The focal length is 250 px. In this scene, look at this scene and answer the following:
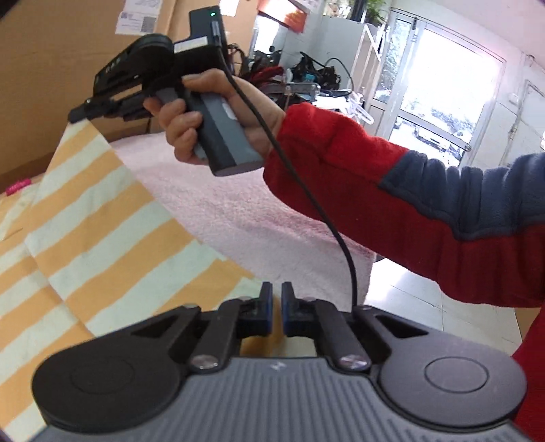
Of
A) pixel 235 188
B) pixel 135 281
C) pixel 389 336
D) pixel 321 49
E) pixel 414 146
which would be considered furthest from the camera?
pixel 414 146

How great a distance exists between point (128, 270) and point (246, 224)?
118mm

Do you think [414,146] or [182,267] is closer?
[182,267]

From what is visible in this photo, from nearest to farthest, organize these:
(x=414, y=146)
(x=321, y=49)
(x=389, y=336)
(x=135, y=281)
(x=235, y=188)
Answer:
(x=389, y=336) → (x=135, y=281) → (x=235, y=188) → (x=321, y=49) → (x=414, y=146)

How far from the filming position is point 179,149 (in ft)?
0.675

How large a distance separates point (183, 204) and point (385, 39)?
2201mm

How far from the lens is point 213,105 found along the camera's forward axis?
0.659ft

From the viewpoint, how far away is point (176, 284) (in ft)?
0.509

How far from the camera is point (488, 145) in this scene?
58.25 inches

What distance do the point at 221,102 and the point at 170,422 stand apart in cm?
22.9

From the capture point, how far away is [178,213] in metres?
0.227

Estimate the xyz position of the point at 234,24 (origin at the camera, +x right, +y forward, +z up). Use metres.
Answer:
(-0.112, 0.468, 0.492)

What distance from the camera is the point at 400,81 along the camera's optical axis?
1.675m

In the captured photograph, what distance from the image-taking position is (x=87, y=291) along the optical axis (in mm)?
127

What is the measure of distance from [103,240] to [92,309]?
0.062 m

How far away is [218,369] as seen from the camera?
0.057 m

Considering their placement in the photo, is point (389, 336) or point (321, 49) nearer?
point (389, 336)

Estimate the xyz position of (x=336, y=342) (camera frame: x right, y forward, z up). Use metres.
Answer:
(0.017, 0.069, -0.035)

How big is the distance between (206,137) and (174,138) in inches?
1.36

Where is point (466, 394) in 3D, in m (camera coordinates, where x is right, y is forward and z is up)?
(0.043, 0.036, -0.039)

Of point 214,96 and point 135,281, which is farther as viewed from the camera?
point 214,96

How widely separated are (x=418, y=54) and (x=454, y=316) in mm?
1977

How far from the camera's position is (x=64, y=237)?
0.148 m
